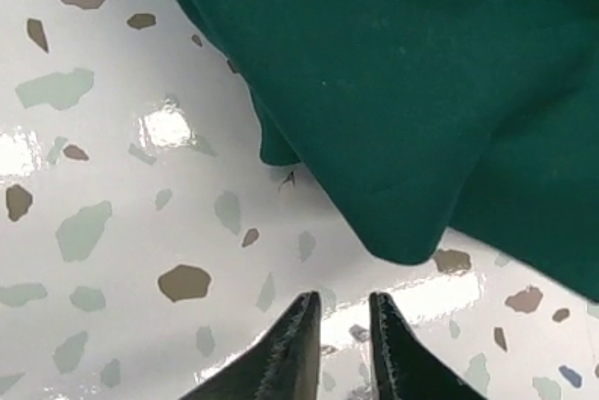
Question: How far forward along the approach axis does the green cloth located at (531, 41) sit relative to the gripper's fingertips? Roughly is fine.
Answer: 0.10 m.

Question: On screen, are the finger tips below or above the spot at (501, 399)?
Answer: The finger tips appear above the spot at (501, 399) in the 2D image.

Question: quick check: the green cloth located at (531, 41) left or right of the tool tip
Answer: Pretty sure it's right.

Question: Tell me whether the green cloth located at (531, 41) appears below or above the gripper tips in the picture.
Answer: The green cloth located at (531, 41) appears above the gripper tips in the picture.

